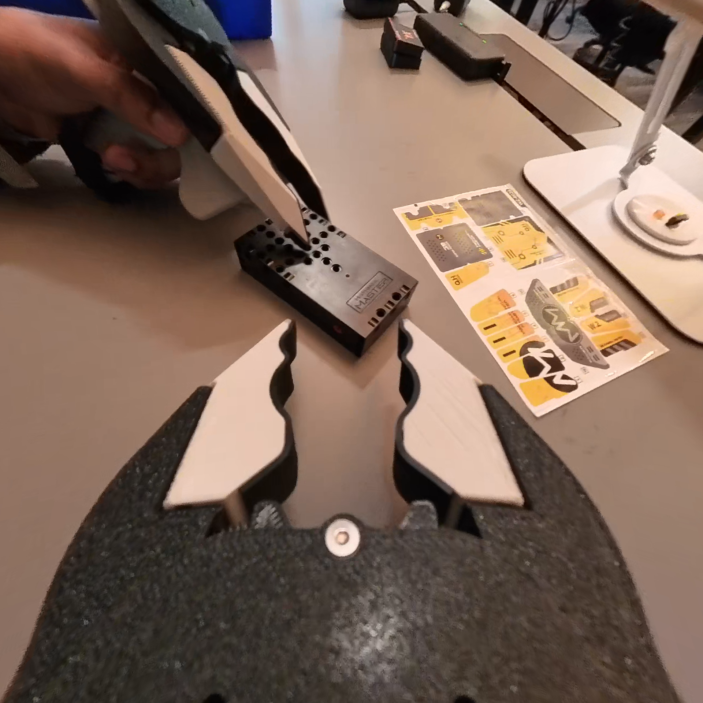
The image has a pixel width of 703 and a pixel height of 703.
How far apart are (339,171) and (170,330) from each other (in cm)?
19.8

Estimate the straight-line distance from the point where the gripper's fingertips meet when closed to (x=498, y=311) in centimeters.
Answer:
12.4

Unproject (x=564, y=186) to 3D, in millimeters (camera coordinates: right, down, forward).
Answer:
(207, -161, 287)

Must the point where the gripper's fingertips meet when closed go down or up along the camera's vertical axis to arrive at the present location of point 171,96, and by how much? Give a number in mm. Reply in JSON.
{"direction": "up", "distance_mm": 101}

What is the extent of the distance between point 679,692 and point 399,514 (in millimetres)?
137

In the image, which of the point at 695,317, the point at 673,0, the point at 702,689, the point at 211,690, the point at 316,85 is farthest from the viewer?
the point at 316,85

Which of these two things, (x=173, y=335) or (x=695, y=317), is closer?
(x=173, y=335)

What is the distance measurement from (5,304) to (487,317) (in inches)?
11.89

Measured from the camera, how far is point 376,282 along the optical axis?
0.18 m

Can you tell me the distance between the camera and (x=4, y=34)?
5.59 inches

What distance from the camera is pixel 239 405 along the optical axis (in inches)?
3.35

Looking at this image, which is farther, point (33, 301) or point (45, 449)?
point (33, 301)

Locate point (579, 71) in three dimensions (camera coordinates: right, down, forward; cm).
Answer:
(32.9, -40.3, 42.5)

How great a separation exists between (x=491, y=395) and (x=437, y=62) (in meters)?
0.50

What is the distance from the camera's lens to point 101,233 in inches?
8.01

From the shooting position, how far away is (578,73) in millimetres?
423

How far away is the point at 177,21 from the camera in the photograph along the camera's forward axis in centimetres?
14.0

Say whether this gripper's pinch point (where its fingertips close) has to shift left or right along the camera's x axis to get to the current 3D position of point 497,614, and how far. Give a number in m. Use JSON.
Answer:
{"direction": "right", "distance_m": 0.022}

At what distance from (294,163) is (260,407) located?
0.604 feet

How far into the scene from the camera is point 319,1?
43.4 cm

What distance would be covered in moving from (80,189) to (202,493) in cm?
27.7

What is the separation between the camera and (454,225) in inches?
9.80

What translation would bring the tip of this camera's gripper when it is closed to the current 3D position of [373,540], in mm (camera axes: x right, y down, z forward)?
(4, 48, -101)

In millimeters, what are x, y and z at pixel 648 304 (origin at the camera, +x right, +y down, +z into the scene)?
(235, -37, 233)

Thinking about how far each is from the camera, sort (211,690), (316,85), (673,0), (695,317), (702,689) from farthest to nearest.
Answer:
(316,85), (695,317), (673,0), (702,689), (211,690)

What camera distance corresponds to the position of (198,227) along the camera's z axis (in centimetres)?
21.7

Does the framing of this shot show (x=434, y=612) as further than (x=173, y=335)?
No
